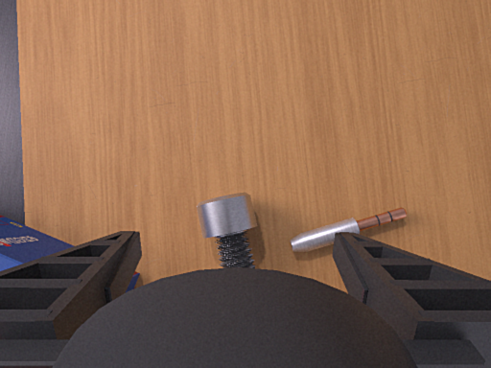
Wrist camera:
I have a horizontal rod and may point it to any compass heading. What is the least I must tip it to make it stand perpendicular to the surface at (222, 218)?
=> 86 deg
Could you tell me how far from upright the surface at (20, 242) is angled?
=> 0 deg
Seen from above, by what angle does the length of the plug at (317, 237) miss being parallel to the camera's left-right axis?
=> 17 deg
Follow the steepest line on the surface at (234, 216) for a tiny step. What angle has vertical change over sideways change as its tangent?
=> 19 deg
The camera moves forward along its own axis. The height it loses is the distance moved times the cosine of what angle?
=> 5 deg
